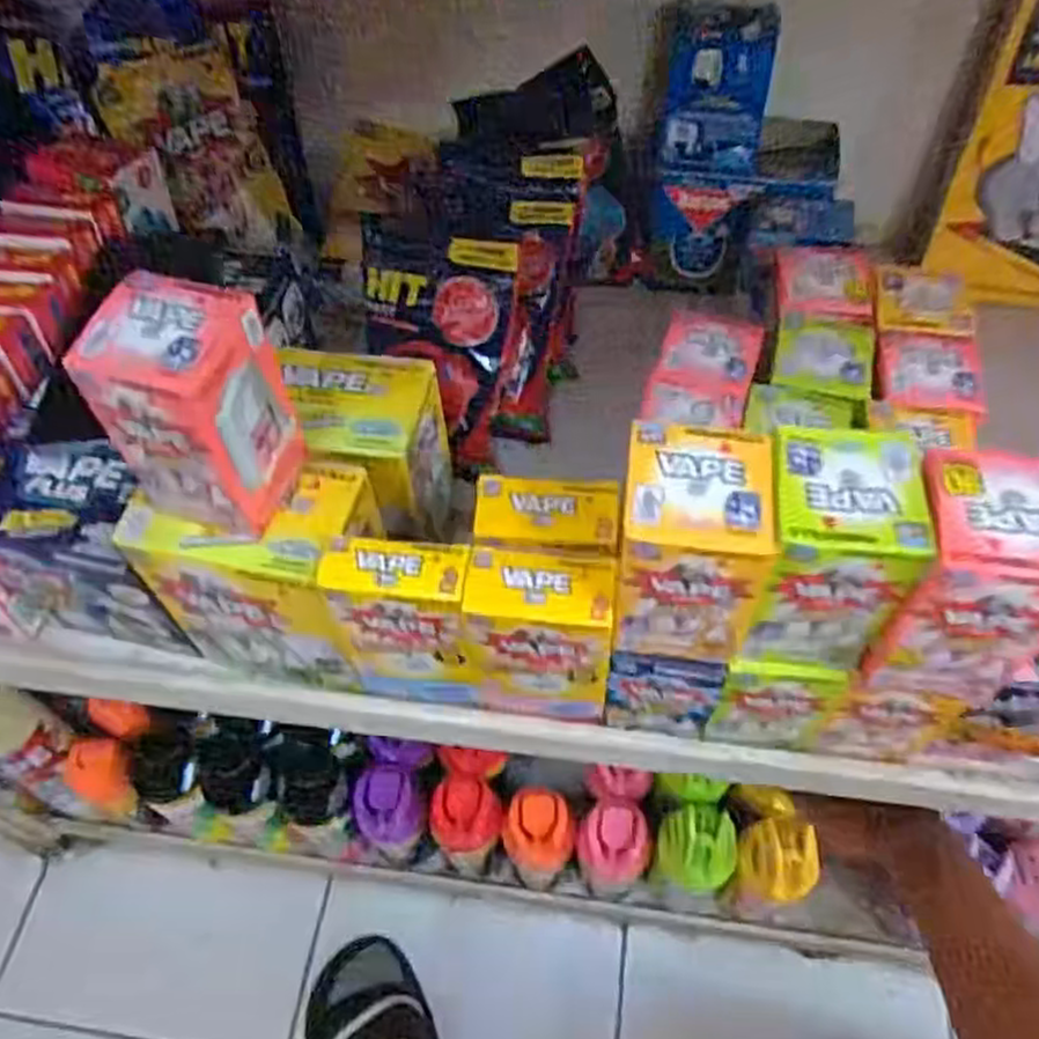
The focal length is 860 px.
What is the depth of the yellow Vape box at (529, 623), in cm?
39.4
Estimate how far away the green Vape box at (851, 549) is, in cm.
33.3
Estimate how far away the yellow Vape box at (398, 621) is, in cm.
39.6
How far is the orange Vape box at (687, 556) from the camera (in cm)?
33.6
